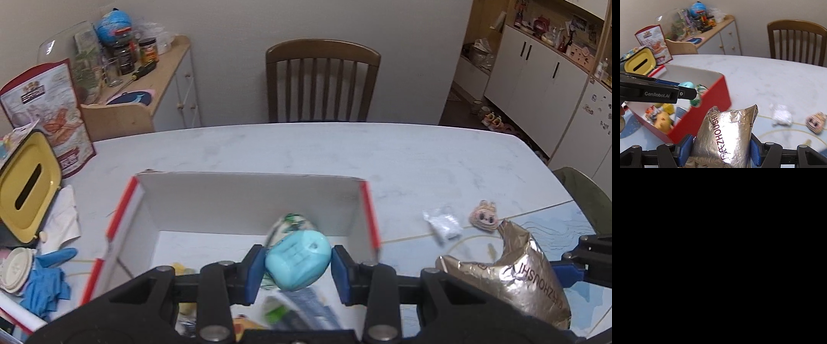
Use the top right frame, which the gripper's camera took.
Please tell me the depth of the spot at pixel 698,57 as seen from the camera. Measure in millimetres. 771 mm
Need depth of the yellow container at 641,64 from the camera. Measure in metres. 0.688 m
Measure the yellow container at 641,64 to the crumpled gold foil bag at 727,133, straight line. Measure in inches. 28.4 in
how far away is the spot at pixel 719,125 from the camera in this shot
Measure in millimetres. 120 mm
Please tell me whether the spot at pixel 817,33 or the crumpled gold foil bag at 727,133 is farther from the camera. the spot at pixel 817,33
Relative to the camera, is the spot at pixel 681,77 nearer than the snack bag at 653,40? yep
